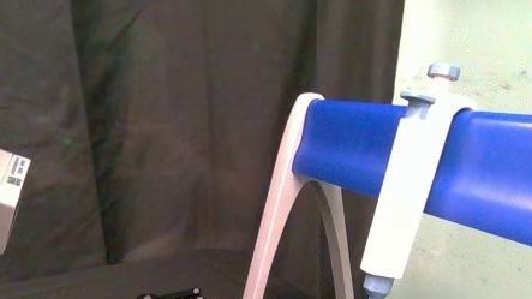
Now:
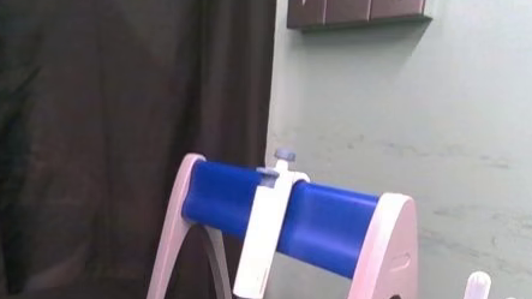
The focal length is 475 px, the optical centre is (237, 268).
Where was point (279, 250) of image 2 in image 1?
[427, 210]
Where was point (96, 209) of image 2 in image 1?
[198, 173]
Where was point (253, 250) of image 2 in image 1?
[392, 208]
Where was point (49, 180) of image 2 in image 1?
[148, 141]
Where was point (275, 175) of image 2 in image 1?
[429, 101]
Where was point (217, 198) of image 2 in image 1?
[340, 145]
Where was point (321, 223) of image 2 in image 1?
[499, 170]
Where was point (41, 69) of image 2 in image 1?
[138, 15]
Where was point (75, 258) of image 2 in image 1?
[175, 227]
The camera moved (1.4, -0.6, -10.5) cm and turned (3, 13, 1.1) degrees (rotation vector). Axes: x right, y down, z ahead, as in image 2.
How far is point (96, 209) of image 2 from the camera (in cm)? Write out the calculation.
Match in image 1: (198, 173)
Lens distortion: small
Corrected for the turn = (198, 173) rotated by (-3, -13, -1.1) degrees = (85, 197)
Shift in y = 197 - 209 = -12 px
Pixels from centre = 197 - 268 = -71 px
Depth = (focal length * move down - pixels from centre * move ahead) / shift = (475 * (-0.6) - (-71) * (-10.5)) / (-12) = (-285 - 745.5) / (-12) = -1030.5 / (-12) = 85.9 cm
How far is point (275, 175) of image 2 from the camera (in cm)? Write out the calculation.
Match in image 1: (429, 101)
Lens distortion: small
Corrected for the turn = (429, 101) rotated by (-3, -13, -1.1) degrees = (308, 135)
Shift in y = 135 - 175 = -40 px
Pixels from centre = 135 - 268 = -133 px
Depth = (focal length * move down - pixels from centre * move ahead) / shift = (475 * (-0.6) - (-133) * (-10.5)) / (-40) = (-285 - 1396.5) / (-40) = -1681.5 / (-40) = 42.0 cm
